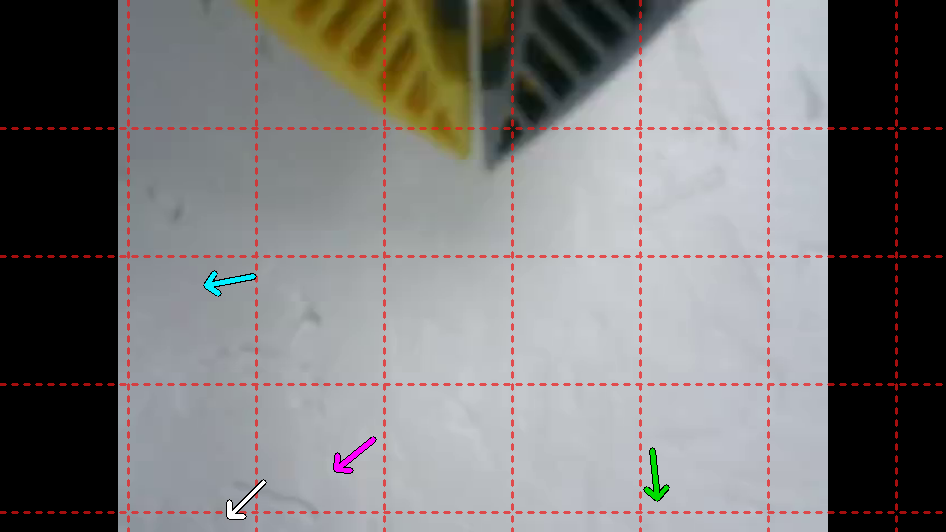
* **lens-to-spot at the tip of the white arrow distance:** 0.142 m
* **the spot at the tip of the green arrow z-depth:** 0.142 m
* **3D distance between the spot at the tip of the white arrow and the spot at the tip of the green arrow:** 0.120 m
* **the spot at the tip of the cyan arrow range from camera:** 0.150 m
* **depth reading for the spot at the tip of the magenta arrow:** 0.144 m
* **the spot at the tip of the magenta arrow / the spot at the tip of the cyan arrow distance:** 0.066 m
